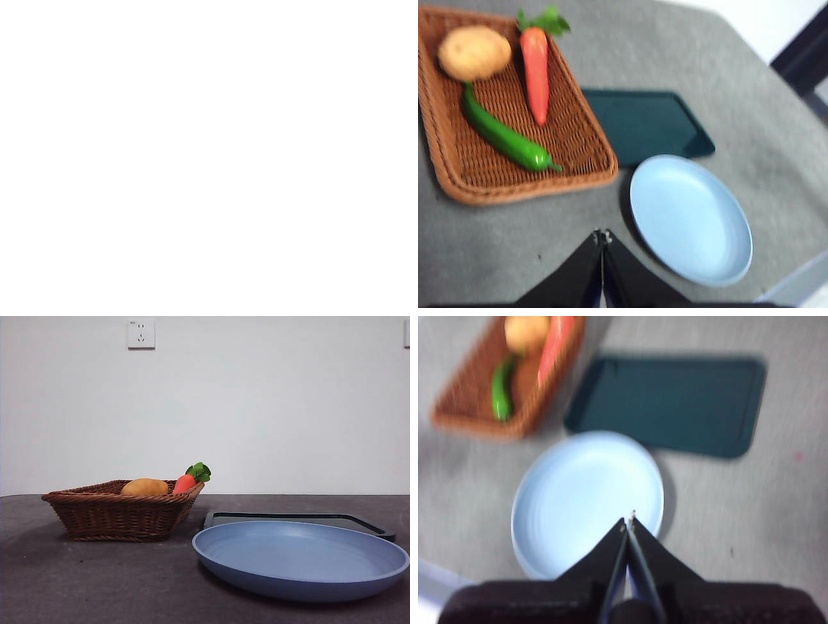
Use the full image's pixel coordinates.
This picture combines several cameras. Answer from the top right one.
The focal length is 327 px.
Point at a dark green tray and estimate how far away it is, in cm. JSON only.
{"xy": [644, 124], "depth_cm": 55.3}
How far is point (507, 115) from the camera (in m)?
0.428
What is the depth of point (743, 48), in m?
0.981
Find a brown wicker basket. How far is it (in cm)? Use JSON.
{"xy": [445, 170], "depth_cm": 28.6}
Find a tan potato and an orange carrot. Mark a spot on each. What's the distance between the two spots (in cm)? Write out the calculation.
Tan potato: at (473, 52), depth ≈ 40.0 cm
Orange carrot: at (535, 73), depth ≈ 44.8 cm
Difference across the image ≈ 6.6 cm
Depth difference = 44.8 - 40.0 = 4.8 cm
Distance = sqrt(difference across the image^2 + depth difference^2) = sqrt(6.6^2 + 4.8^2) = 8.2 cm
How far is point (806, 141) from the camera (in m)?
0.784
